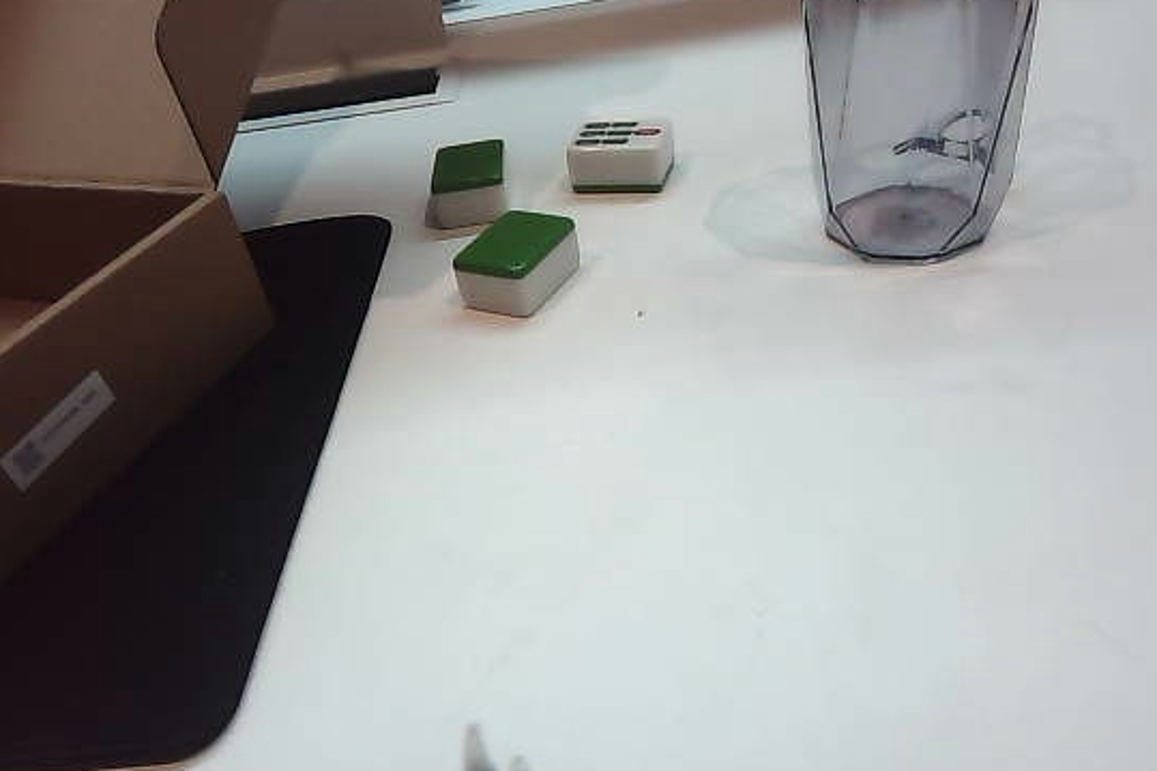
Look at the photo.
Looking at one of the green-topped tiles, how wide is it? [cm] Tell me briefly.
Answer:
About 5.3 cm, judging by the image.
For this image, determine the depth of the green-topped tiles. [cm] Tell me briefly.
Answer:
37.3 cm from the camera.
